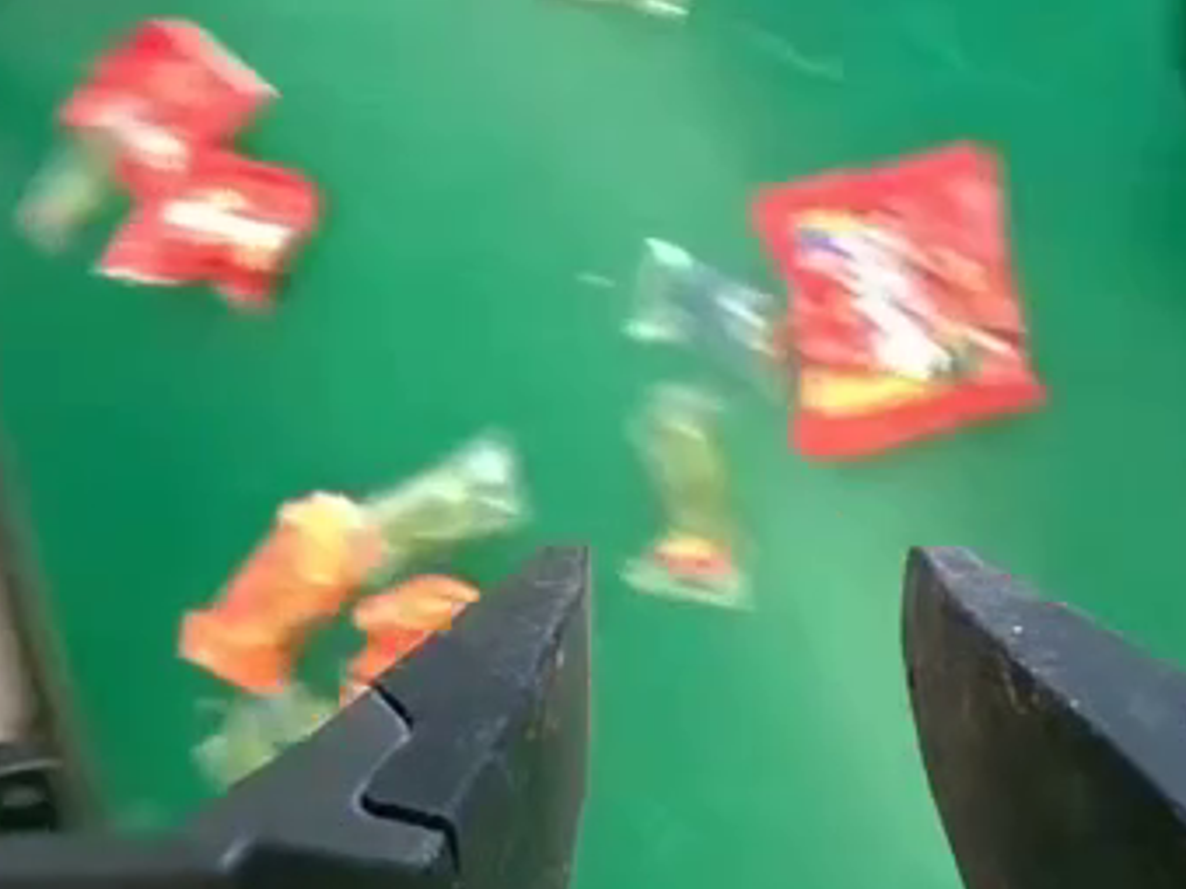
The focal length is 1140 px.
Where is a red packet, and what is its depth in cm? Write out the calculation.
Pixel: (911, 344)
Edges: (871, 173), (923, 437)
Size in the image = sqrt((923 - 871)^2 + (437 - 173)^2) = 269 px
True size ≈ 9.2 cm
Depth = focal length * true size / size in the image = 1140 * 9.2 / 269 = 39.0 cm
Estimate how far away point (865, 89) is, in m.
0.401
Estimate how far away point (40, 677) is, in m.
0.494
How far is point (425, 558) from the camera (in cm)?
43.0
